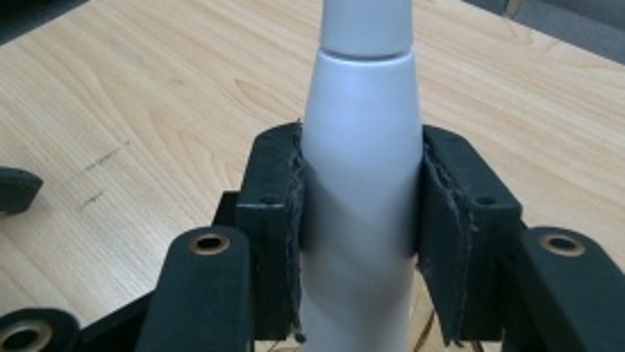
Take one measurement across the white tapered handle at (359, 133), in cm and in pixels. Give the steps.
True size ≈ 2.1 cm
Edge pixels: (303, 133), (421, 133)
Size in pixels = 421 − 303 = 118 px
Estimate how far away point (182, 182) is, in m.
0.278
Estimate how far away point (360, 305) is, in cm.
9.3
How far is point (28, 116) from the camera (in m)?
0.313
